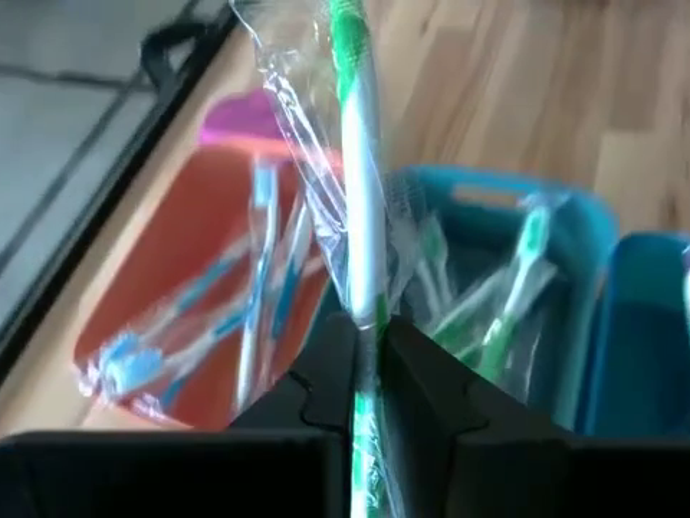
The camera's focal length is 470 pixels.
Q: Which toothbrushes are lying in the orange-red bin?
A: The blue and white ones
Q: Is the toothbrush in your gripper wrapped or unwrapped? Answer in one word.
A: Wrapped
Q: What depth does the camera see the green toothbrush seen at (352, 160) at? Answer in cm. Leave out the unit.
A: 10.5
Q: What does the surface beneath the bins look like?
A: It has a light brown wood-grain look with plank-like strips in varying shades.
